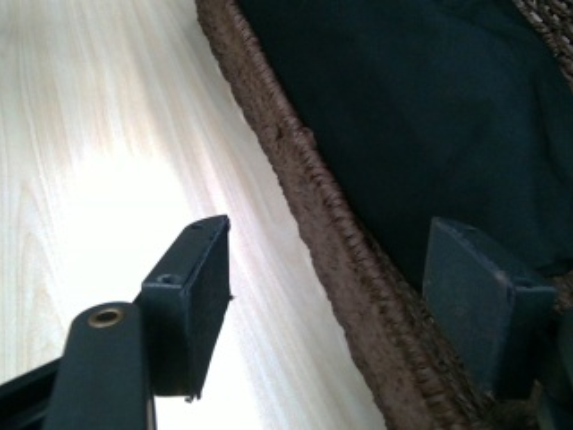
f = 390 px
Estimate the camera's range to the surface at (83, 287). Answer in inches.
About 10.1in
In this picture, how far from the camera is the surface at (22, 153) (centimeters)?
About 30.1cm
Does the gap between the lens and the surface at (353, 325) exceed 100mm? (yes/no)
Yes
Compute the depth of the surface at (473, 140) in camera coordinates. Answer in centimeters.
About 21.4cm
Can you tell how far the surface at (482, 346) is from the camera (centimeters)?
About 7.6cm
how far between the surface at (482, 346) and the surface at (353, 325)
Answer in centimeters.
About 12.8cm
